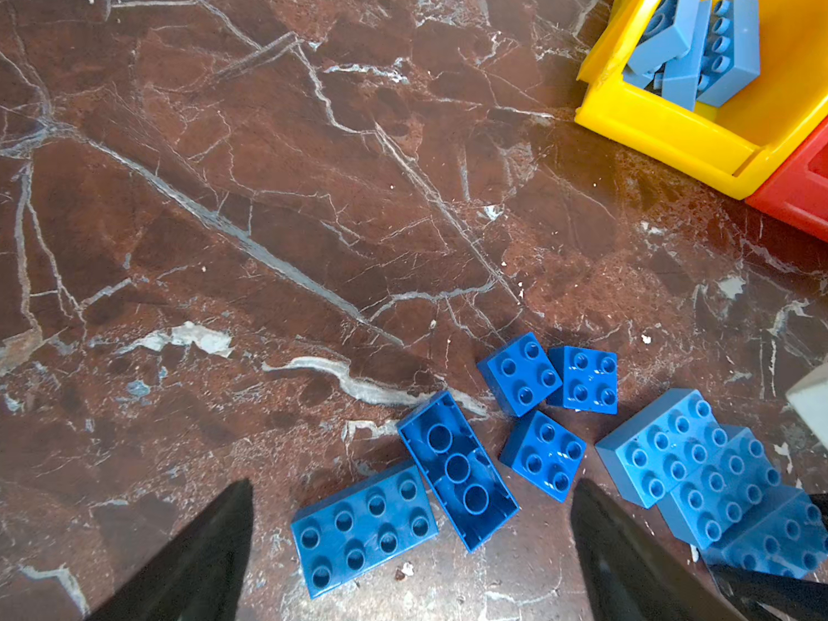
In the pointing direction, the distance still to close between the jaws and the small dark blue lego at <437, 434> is eight centimetres.
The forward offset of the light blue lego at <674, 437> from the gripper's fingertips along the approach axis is nine centimetres.
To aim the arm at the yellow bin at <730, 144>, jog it nineteen centimetres to the right and six centimetres up.
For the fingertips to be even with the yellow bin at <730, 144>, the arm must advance seventeen centimetres.
